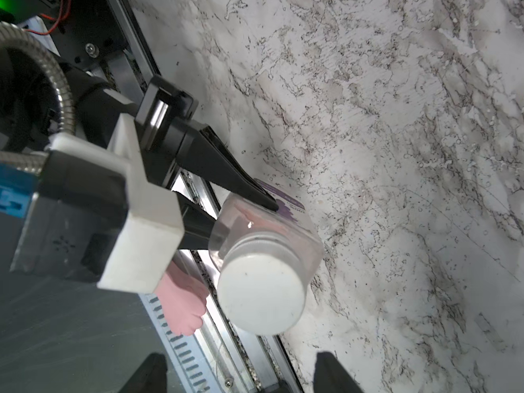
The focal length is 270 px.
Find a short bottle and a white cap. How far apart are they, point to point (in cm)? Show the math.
Short bottle: pixel (266, 247), depth ≈ 12.2 cm
White cap: pixel (260, 286), depth ≈ 12.3 cm
Offset in the image plane ≈ 1.7 cm
Depth offset = 12.3 - 12.2 = 0.1 cm
Distance = sqrt(offset in the image plane^2 + depth offset^2) = sqrt(1.7^2 + 0.1^2) = 1.7 cm
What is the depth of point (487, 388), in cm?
34.6
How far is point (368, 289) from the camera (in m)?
0.329
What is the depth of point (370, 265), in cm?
32.4
